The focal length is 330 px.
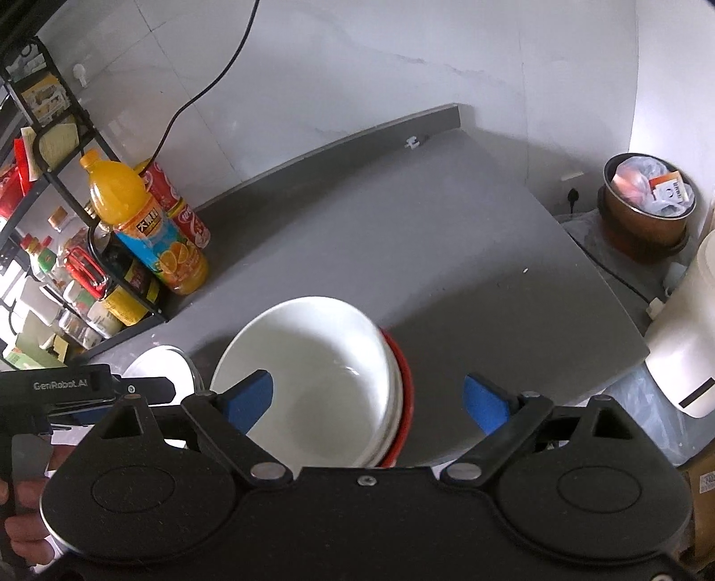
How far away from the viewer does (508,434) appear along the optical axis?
0.069 metres

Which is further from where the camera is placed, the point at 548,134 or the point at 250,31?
the point at 548,134

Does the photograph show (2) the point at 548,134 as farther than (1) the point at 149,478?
Yes

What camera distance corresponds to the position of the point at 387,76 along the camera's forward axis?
466 mm

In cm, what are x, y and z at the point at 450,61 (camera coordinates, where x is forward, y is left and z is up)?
(45.7, -14.6, 40.3)

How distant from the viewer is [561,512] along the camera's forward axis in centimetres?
4.0

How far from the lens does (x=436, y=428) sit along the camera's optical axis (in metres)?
0.274

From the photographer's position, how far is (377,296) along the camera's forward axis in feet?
1.245

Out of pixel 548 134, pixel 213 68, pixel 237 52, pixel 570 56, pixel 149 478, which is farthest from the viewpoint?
pixel 548 134

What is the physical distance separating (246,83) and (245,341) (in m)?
0.416

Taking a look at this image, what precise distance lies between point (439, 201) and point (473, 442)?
31.8 centimetres

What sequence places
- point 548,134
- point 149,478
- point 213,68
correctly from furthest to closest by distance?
point 548,134
point 213,68
point 149,478

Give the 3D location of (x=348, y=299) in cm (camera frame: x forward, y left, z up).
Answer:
(38.9, 2.0, -0.5)

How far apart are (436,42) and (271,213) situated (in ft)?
1.366

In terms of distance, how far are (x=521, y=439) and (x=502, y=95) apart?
0.657m

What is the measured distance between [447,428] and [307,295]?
0.235 m

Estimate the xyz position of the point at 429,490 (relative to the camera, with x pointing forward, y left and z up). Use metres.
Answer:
(0.052, -0.012, -0.035)

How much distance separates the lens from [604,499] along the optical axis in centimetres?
4.0

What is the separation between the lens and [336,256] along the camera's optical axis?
1.437ft

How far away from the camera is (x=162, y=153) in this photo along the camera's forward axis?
465 millimetres

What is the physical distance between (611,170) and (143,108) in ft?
3.021

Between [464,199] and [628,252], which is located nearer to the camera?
[464,199]

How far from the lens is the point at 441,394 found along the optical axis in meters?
0.291
